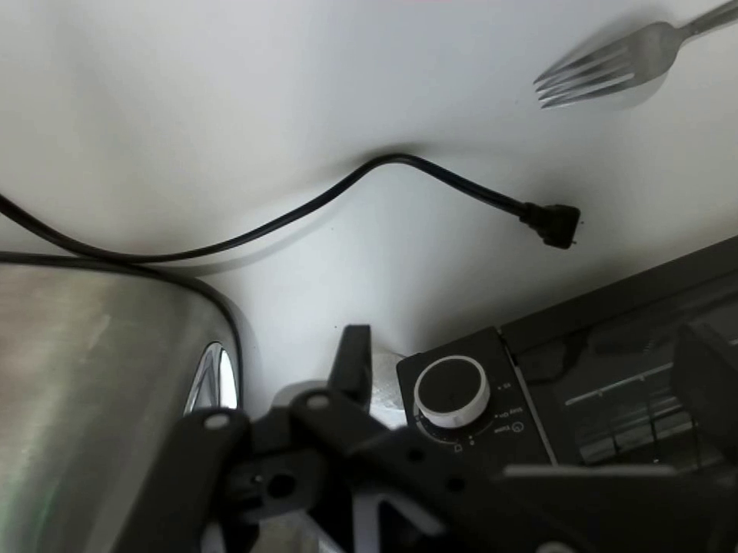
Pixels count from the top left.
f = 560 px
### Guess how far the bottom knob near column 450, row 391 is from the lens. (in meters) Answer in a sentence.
The camera's distance to the bottom knob near column 450, row 391 comes out to 0.307 meters.

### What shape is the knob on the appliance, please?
Round

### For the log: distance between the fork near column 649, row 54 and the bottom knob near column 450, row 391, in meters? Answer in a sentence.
The actual distance between the fork near column 649, row 54 and the bottom knob near column 450, row 391 is close to 0.212 meters.

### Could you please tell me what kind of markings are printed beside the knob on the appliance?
Small white text and symbols

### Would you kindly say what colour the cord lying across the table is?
Black

